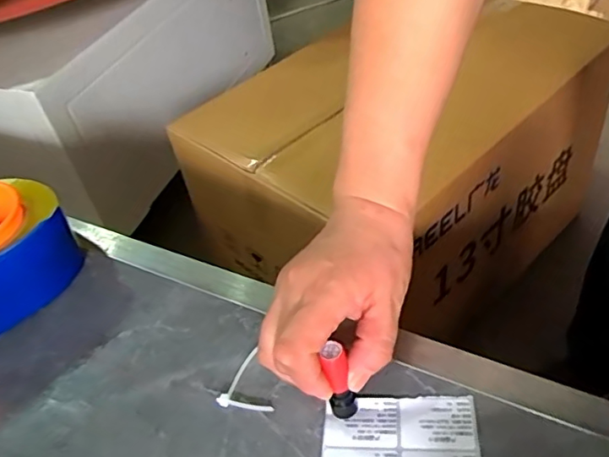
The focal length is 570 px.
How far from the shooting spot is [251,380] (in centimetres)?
36.3

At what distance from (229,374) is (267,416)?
1.57 inches

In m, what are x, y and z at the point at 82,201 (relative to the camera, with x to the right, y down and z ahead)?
(-0.380, -0.046, 0.995)

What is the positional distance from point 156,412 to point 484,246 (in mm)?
527

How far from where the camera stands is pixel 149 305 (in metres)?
0.41

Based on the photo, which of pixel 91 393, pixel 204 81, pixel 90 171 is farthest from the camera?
pixel 204 81

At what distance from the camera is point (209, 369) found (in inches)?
14.60

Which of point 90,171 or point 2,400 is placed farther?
point 90,171

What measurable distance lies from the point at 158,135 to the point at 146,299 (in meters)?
0.63

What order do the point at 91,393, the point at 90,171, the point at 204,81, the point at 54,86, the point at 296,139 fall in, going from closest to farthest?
1. the point at 91,393
2. the point at 296,139
3. the point at 54,86
4. the point at 90,171
5. the point at 204,81

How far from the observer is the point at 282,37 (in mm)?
1674

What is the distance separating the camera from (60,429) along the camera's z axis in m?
0.35

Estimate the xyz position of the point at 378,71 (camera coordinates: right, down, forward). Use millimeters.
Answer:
(45, -95, 345)

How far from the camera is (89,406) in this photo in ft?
1.18

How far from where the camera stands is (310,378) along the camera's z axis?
30.0 cm

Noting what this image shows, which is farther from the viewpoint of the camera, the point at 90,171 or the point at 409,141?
the point at 90,171

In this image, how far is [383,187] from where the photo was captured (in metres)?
0.35

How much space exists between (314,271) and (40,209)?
0.24 metres

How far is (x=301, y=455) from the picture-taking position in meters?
0.32

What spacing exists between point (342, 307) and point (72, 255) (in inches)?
9.33

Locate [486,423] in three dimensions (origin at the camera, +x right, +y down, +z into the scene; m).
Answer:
(0.103, 0.110, 0.321)

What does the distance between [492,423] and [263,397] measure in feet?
0.44

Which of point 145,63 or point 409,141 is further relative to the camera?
point 145,63
